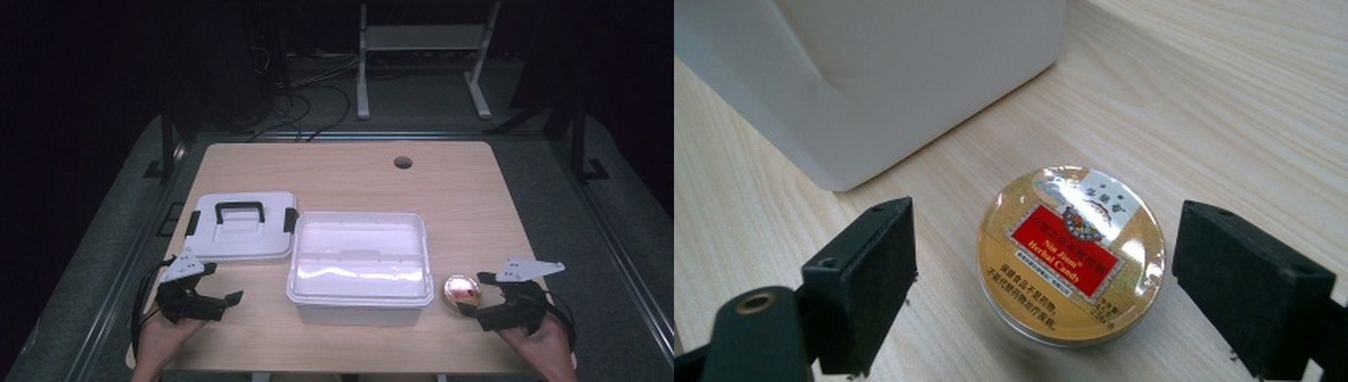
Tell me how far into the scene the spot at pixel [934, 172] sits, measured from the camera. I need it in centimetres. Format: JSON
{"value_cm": 17.7}
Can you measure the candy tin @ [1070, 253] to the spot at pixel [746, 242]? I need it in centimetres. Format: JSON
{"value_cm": 15.2}
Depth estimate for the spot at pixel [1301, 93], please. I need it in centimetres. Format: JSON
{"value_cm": 19.0}
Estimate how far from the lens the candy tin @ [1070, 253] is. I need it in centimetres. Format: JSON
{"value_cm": 12.5}
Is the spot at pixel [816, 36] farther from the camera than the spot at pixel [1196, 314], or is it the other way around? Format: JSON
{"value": "spot at pixel [1196, 314]"}
